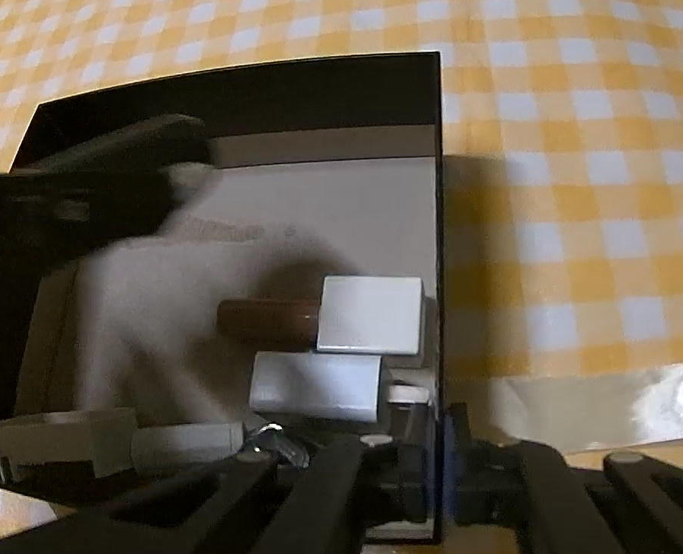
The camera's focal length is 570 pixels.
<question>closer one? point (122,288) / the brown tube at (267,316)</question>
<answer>That would be the brown tube at (267,316).</answer>
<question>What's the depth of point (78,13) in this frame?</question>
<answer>39.5 cm or so.</answer>
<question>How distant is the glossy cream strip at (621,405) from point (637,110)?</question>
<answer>My estimate is 15.5 cm.</answer>
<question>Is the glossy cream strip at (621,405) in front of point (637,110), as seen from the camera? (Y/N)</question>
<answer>Y</answer>
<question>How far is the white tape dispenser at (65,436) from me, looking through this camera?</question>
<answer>Roughly 18.6 cm from the viewpoint.</answer>
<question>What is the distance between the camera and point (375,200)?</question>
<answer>It's 25.8 cm away.</answer>
